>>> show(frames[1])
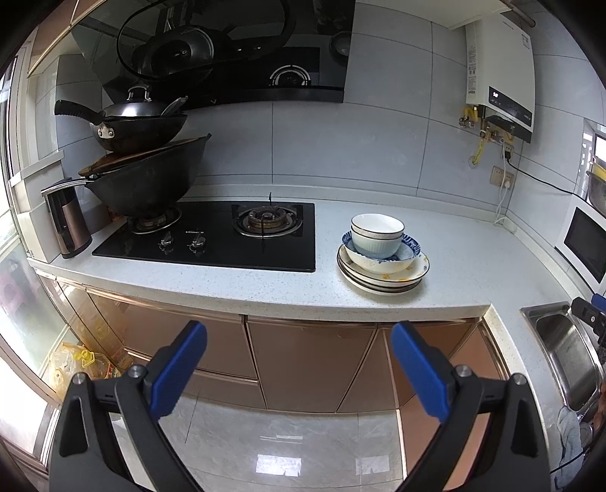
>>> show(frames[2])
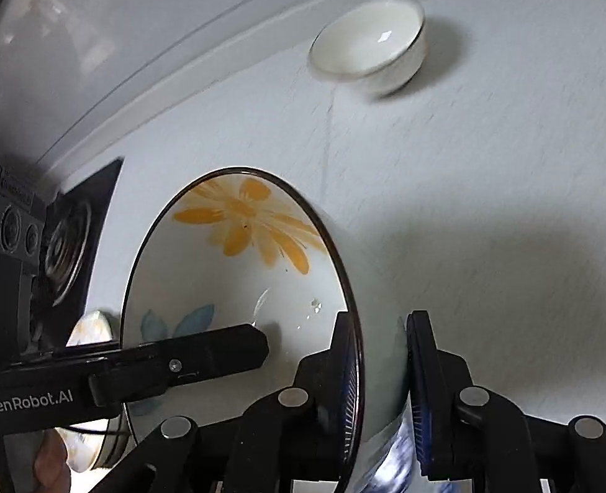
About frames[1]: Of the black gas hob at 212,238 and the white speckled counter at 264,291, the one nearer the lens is the white speckled counter.
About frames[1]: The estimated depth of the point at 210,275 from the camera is 19.4 inches.
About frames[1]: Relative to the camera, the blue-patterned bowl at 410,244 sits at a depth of 19.0 inches.
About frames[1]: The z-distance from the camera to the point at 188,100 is 25.1 inches.
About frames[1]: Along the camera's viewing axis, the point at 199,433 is 30.3 inches out.
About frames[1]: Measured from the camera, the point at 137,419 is 1.7 inches away.
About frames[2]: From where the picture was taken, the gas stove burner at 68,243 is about 24.6 inches away.
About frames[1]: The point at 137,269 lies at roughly 19.3 inches from the camera.
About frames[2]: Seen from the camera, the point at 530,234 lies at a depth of 8.7 inches.
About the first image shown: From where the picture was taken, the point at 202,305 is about 18.1 inches away.
